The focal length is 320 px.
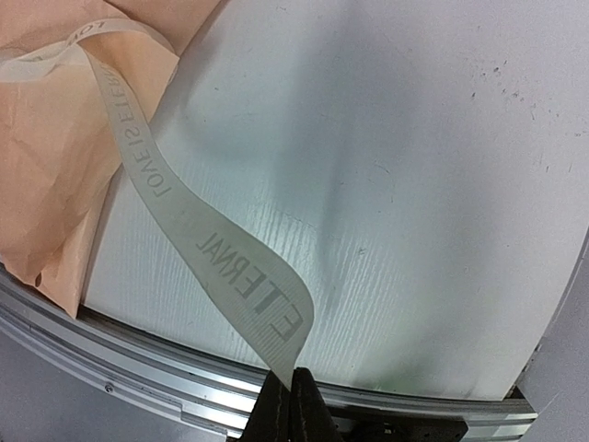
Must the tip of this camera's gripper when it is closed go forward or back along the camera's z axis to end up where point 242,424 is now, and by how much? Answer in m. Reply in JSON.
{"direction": "back", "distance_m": 0.031}

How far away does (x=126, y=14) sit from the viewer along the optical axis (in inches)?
6.40

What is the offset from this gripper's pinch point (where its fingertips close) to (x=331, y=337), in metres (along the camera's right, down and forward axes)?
(0.035, 0.046, 0.159)

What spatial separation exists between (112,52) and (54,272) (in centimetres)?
19.5

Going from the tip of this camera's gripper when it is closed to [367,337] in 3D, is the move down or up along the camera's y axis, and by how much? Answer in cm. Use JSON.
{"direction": "down", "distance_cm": 4.7}

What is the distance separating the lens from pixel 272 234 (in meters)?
0.24

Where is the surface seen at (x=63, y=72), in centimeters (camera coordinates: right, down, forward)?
(-16.1, -10.7, 17.1)

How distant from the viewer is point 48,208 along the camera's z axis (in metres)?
0.21

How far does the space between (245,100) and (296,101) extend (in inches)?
1.46

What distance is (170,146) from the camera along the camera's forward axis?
8.92 inches

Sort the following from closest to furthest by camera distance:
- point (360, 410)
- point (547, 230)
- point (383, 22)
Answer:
point (383, 22), point (547, 230), point (360, 410)

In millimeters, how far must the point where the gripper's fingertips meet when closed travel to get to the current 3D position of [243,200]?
157

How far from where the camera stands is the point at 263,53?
0.677 ft

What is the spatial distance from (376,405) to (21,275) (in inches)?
14.38

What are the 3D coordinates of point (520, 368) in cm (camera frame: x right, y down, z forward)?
(25.0, 15.8, 25.1)

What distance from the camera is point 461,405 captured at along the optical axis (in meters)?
0.26

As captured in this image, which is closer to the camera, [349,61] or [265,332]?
[265,332]

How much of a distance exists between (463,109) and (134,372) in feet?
1.23

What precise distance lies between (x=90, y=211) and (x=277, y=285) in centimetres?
19.7

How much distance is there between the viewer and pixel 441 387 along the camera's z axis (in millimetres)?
260

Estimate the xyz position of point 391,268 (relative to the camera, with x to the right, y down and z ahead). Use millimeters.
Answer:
(80, 36, 236)

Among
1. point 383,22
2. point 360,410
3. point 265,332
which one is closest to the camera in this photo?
point 265,332

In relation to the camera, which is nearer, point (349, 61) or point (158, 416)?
point (349, 61)

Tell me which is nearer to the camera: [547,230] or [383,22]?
[383,22]

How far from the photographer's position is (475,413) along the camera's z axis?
25.4 centimetres

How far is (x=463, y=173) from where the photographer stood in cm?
21.5

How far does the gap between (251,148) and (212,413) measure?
9.98 inches
